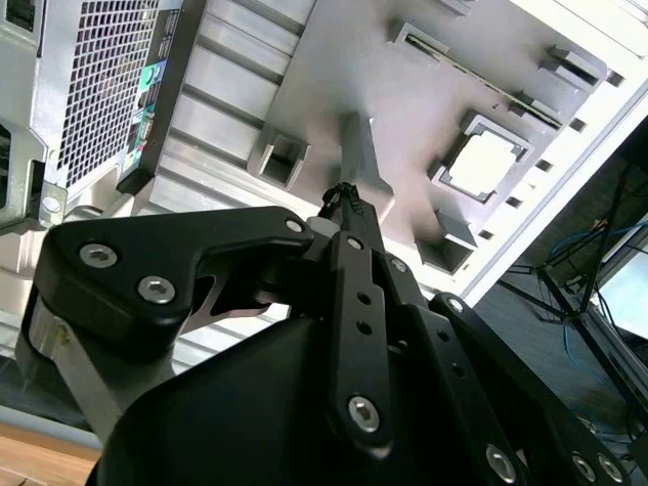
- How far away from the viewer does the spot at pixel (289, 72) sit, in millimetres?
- Roughly 311 mm from the viewpoint.
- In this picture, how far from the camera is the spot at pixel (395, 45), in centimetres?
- Maybe 27.7 cm.
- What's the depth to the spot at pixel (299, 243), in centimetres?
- The camera is 11.5 cm from the spot at pixel (299, 243).
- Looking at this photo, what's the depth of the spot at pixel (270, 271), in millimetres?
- It's 114 mm away.
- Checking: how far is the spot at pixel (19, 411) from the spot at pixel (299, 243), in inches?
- About 39.9 in apart.
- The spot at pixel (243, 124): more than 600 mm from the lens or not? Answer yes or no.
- No
